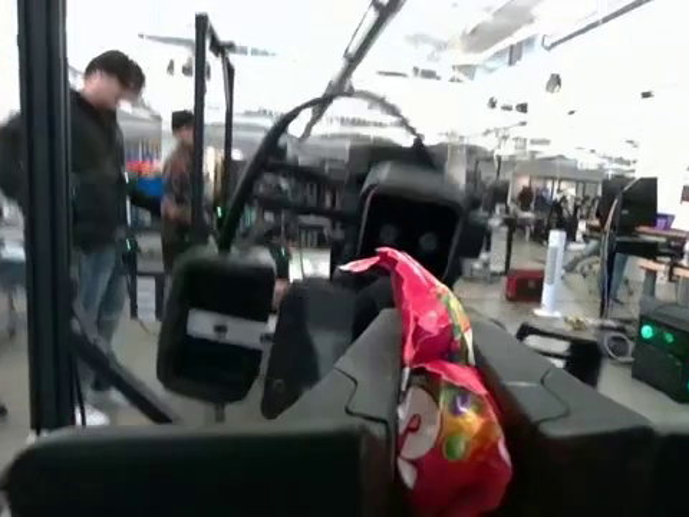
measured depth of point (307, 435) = 3 centimeters
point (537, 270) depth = 508 centimeters
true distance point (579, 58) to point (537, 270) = 223 centimeters
